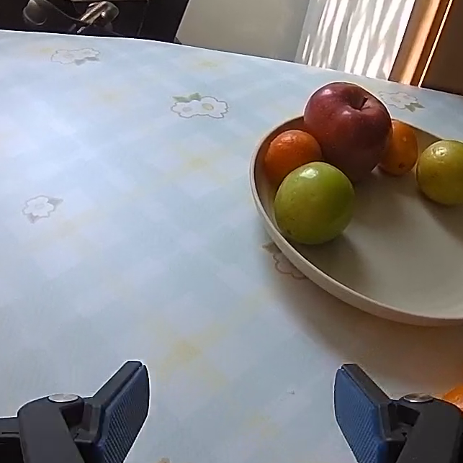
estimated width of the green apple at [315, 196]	5 centimetres.
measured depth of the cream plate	33 centimetres.
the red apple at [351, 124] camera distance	33 centimetres.
